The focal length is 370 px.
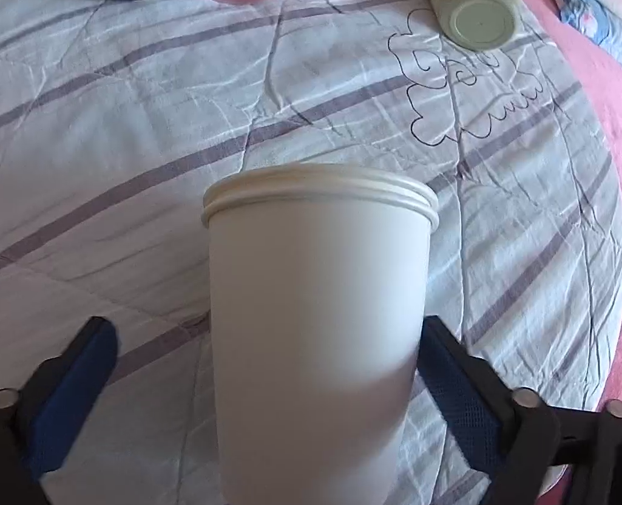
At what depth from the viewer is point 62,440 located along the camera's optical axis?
6.8 cm

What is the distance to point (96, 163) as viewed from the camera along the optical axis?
5.28 inches

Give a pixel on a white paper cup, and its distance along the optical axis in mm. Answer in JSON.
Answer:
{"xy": [314, 349], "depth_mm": 84}

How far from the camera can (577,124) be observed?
0.789 feet

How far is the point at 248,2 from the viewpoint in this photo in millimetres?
184

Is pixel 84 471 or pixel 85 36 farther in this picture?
pixel 85 36

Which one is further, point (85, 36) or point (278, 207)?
point (85, 36)

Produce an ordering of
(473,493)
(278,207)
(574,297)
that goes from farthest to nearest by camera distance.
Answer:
(574,297) → (473,493) → (278,207)

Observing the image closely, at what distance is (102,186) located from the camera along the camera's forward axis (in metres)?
0.132

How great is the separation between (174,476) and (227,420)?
0.049 metres

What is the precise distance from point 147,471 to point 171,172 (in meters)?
0.119

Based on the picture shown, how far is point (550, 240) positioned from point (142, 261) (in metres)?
0.213

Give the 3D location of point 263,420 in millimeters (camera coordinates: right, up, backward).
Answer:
(-11, -42, -86)

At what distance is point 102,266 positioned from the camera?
0.125 m

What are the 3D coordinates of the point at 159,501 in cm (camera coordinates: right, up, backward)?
(-5.1, -9.5, -10.8)

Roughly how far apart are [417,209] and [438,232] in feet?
0.269

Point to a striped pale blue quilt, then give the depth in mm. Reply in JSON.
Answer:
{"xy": [150, 107], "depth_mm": 147}

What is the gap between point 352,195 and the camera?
8.4cm

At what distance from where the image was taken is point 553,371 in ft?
0.542
